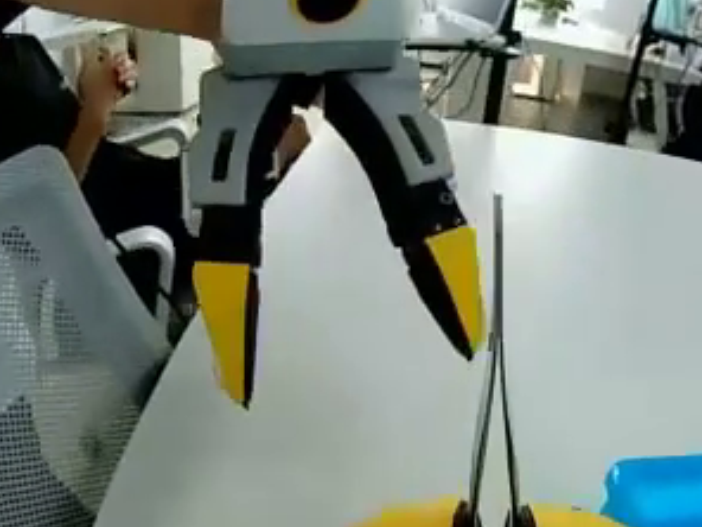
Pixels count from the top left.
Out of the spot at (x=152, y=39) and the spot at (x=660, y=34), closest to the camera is the spot at (x=660, y=34).
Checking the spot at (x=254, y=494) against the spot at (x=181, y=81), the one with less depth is the spot at (x=254, y=494).
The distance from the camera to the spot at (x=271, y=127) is 20.1 centimeters.
